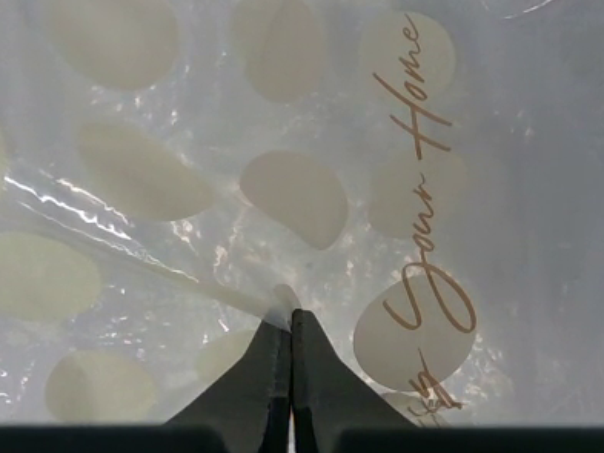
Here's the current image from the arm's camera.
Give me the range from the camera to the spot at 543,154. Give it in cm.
The distance from the camera to the spot at 543,154 is 17.2 cm.
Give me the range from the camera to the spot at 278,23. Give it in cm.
The distance from the camera to the spot at 278,23 is 16.9 cm.
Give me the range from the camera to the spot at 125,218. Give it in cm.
The distance from the camera to the spot at 125,218 is 16.6 cm.
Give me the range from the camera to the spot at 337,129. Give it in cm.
The distance from the camera to the spot at 337,129 is 17.1 cm.
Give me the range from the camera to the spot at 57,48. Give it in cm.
The distance from the camera to the spot at 57,48 is 16.6 cm.
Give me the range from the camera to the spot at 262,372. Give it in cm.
The distance from the camera to the spot at 262,372 is 10.0 cm.
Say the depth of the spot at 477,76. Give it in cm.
The photo places the spot at 477,76 at a depth of 17.2 cm.
